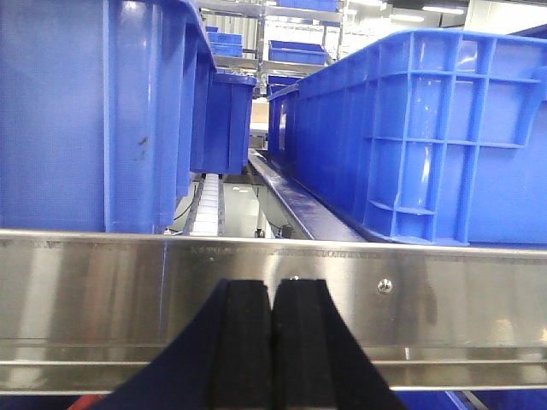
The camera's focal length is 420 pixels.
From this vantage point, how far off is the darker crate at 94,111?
24.7 centimetres
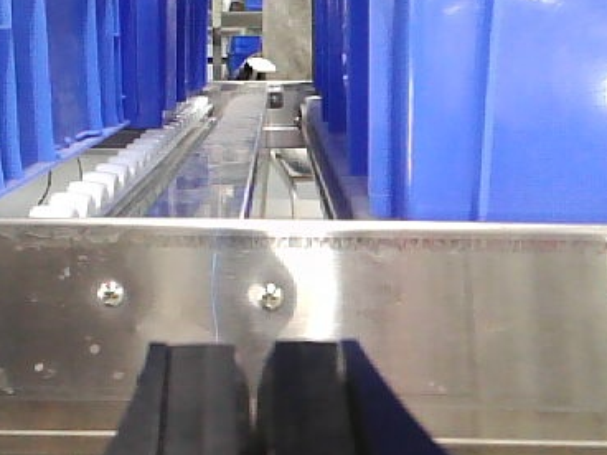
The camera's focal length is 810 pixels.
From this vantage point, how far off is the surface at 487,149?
29.4 centimetres
